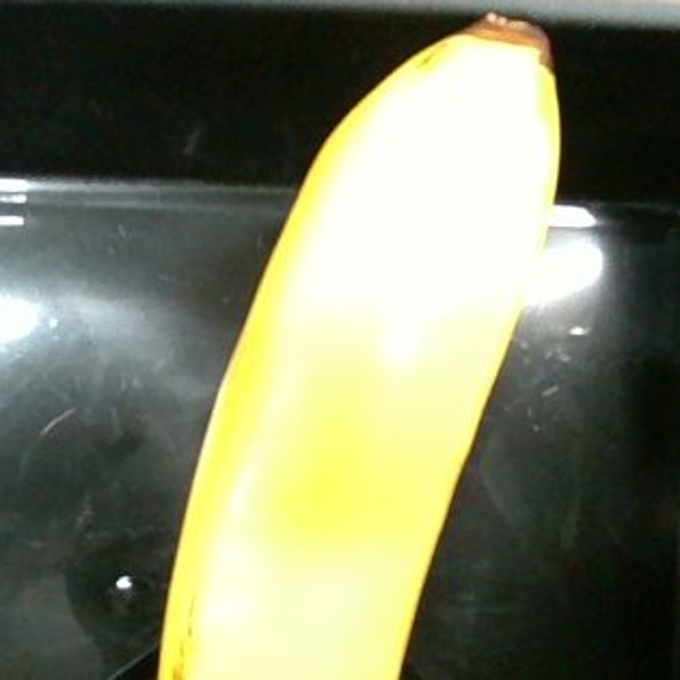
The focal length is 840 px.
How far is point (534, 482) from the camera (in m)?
0.227
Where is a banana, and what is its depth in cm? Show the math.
Pixel: (374, 342)
Edge pixels: (210, 427), (454, 483)
Apparent size = √((454 - 210)² + (483 - 427)²) = 250 px
Physical size ≈ 3.5 cm
Distance from the camera = focal length × physical size / apparent size = 840 × 3.5 / 250 = 11.8 cm
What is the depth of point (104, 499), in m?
0.225
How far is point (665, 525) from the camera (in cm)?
22.8
